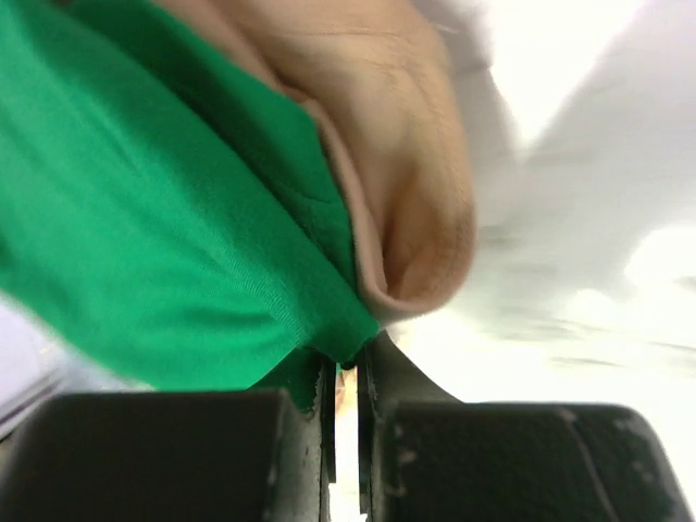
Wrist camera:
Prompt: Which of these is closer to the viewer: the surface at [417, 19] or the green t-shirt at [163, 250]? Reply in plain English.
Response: The surface at [417, 19].

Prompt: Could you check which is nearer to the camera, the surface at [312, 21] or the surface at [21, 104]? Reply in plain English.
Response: The nearer one is the surface at [312, 21].

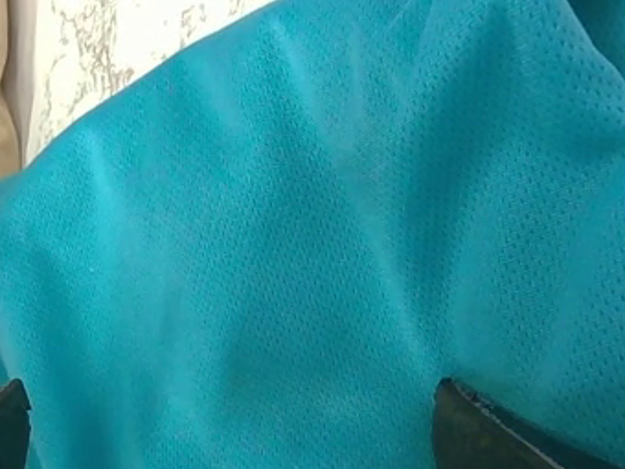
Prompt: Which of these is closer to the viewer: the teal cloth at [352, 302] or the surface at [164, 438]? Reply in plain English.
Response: The teal cloth at [352, 302].

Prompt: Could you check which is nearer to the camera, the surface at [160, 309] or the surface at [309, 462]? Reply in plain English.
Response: The nearer one is the surface at [309, 462].

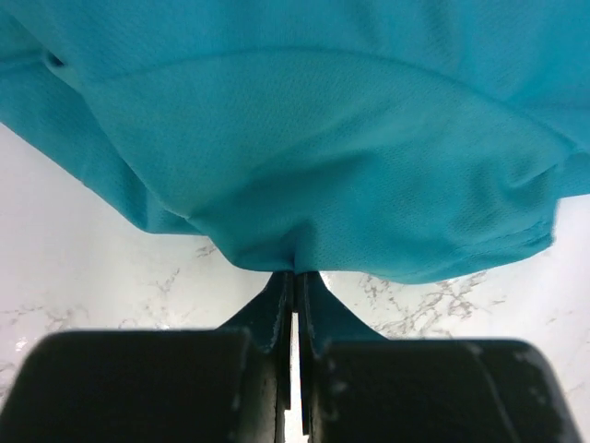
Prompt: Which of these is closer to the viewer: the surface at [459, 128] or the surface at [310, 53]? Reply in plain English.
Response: The surface at [310, 53].

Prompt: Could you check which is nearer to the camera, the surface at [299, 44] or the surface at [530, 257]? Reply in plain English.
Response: The nearer one is the surface at [299, 44].

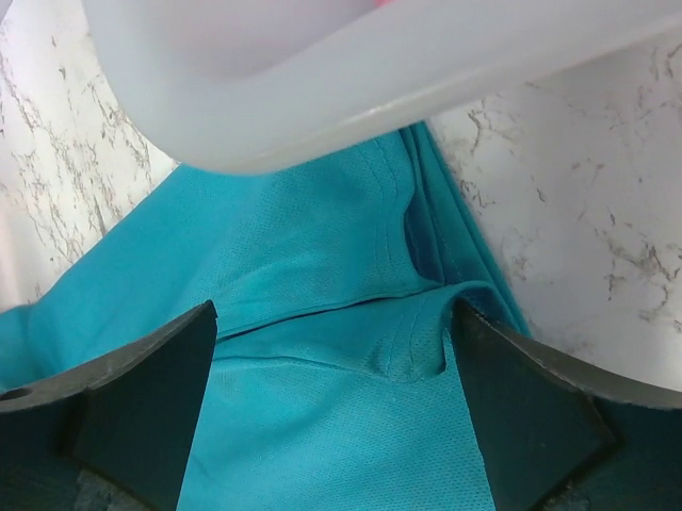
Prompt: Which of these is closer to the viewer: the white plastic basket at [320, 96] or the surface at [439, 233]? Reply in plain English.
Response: The white plastic basket at [320, 96].

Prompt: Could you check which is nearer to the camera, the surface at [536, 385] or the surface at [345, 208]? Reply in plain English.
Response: The nearer one is the surface at [536, 385].

